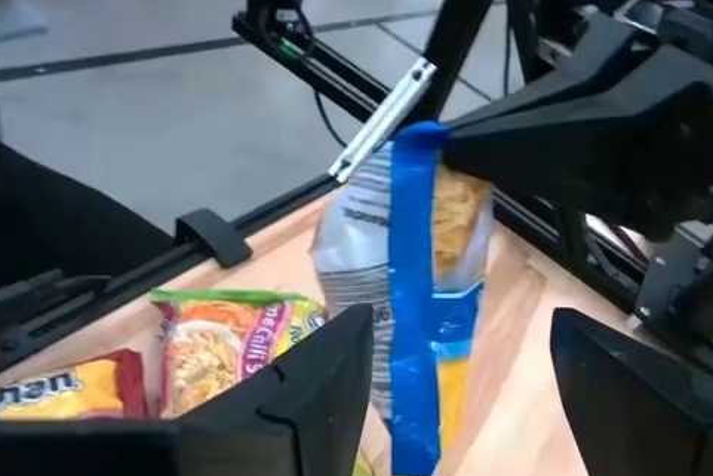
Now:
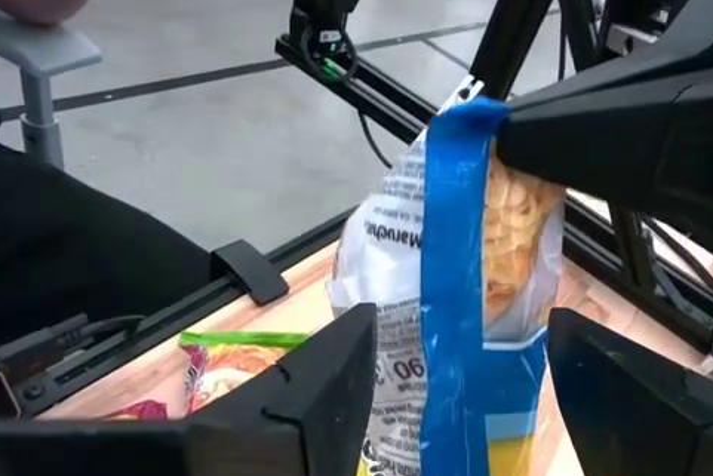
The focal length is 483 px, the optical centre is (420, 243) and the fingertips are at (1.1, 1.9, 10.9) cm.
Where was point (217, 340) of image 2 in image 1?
[187, 296]
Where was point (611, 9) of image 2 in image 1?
[540, 21]
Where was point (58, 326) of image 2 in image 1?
[34, 280]
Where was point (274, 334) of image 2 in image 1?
[242, 291]
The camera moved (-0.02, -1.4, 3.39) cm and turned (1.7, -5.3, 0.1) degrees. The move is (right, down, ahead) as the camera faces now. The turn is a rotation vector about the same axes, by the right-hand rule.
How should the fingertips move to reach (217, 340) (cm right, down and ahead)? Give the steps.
In image 1: (187, 296)
Lens distortion: small
Corrected for the turn = (187, 296) rotated by (-1.7, 5.3, -0.1) degrees = (239, 309)
Parallax in y = 309 - 340 = -31 px
Pixels from centre = 309 - 243 = 66 px
Depth = (focal length * move down - pixels from centre * move ahead) / parallax = (483 * (-1.4) - 66 * 3.39) / (-31) = (-676.2 - 223.74) / (-31) = -899.94 / (-31) = 29.0 cm
Right of the camera = (x - centre x) * depth / focal length = (217 - 420) * 29.0 / 483 = -12.2 cm
Down from the camera = (y - centre y) * depth / focal length = (340 - 243) * 29.0 / 483 = 5.8 cm
From the fingertips = (right, down, depth) - fingertips = (-12.2, 5.8, 29.0) - (1.1, 1.9, 10.9) = (-13.3, 3.9, 18.1) cm
Between the fingers? no
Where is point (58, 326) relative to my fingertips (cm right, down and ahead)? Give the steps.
In image 1: (34, 280)
Lens distortion: small
Corrected for the turn = (34, 280) rotated by (-1.7, 5.3, -0.1) degrees = (102, 292)
Parallax in x = 102 - 58 = 44 px
Pixels from centre = 102 - 420 = -318 px
Depth = (focal length * move right - pixels from centre * move ahead) / parallax = (483 * (-0.02) - (-318) * 3.39) / 44 = (-9.66 - (-1078.02)) / 44 = 1068.36 / 44 = 24.3 cm
Right of the camera ~ -18.4 cm
Down from the camera ~ 4.3 cm
From the fingertips = (right, down, depth) - fingertips = (-18.4, 4.3, 24.3) - (1.1, 1.9, 10.9) = (-19.5, 2.4, 13.4) cm
Between the fingers? no
